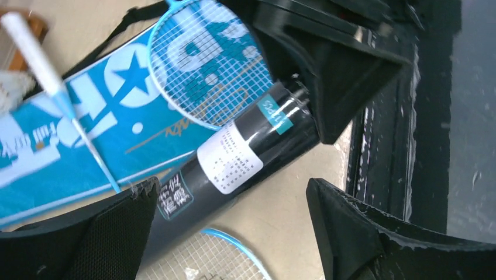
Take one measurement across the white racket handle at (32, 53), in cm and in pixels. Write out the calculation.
Physical span ≈ 2.9 cm
Opposite edges: (24, 59), (41, 48)
Apparent span = √((41 - 24)² + (59 - 48)²) = 20 px
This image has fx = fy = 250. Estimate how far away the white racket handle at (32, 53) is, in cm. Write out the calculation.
Depth = focal length × physical span / apparent span = 250 × 2.9 / 20 = 36.2 cm
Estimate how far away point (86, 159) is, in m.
0.345
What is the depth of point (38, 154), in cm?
34.6
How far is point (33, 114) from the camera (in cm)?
36.1
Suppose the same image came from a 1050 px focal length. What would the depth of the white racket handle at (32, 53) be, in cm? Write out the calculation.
Depth = focal length × physical span / apparent span = 1050 × 2.9 / 20 = 152.2 cm
